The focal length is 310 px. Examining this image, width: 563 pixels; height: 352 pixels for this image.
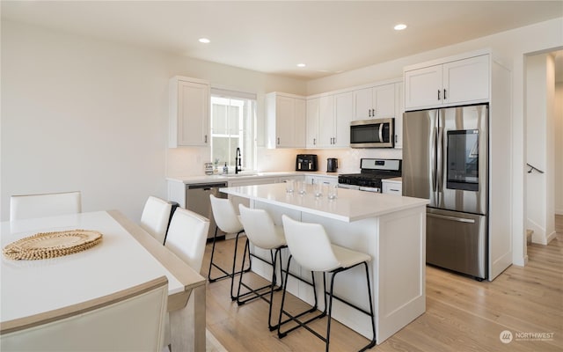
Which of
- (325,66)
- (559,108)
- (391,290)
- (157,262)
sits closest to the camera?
(157,262)

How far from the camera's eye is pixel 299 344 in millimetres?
2049

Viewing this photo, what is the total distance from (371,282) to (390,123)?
2.86 meters

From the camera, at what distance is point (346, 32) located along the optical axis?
3549 mm

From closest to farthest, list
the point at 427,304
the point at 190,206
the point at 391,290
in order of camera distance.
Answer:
the point at 391,290
the point at 427,304
the point at 190,206

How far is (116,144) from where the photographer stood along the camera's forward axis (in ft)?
13.0

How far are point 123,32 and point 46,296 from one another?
3.43m

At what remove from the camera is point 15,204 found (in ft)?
7.73

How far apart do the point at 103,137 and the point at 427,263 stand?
4.18 m

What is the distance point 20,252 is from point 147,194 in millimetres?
2922

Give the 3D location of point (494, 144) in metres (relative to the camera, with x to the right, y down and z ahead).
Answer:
(2.12, -0.31, 3.05)

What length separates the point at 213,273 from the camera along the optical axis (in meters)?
3.28

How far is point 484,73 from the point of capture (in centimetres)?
303

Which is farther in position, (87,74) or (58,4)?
(87,74)

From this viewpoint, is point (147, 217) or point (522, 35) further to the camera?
point (522, 35)

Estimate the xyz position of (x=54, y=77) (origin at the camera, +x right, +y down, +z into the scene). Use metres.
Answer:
(-2.60, -1.14, 3.54)

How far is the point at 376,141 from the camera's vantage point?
4488mm

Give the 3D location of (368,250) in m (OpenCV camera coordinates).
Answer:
(0.59, 0.50, 2.09)

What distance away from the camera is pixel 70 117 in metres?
3.65

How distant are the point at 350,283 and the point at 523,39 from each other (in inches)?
132

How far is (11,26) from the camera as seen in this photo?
129 inches

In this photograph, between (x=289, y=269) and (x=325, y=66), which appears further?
(x=325, y=66)

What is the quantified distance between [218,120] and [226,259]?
2322mm
